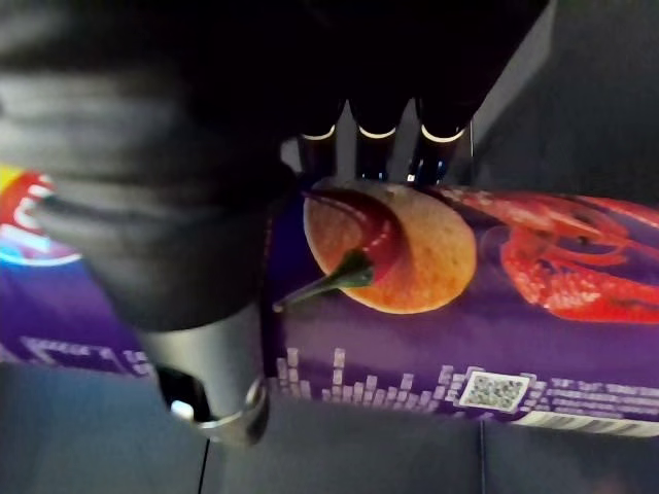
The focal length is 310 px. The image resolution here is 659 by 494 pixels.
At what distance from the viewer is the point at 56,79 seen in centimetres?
3.7

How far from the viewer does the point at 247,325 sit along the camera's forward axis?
0.218ft

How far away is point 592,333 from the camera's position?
76mm

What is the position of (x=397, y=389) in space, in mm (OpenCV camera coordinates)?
(20, 35, 82)

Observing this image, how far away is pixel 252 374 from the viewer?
0.238 feet

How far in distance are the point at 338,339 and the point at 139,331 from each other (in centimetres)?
4.4

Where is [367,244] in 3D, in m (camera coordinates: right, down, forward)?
(0.012, -0.004, 0.082)

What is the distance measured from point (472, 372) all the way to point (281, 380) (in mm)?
50

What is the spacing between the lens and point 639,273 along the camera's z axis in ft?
0.260

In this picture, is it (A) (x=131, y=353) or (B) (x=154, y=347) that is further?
(A) (x=131, y=353)

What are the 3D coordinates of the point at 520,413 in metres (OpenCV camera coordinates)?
(0.054, 0.042, 0.084)

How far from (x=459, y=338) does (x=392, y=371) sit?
0.061ft

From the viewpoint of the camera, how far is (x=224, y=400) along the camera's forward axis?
0.070 m

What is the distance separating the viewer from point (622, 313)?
76mm

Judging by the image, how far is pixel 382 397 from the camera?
8.4cm

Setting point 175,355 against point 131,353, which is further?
point 131,353

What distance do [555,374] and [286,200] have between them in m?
0.079

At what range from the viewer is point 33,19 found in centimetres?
3.3

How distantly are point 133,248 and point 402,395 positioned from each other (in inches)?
2.86

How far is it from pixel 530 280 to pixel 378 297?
0.128ft
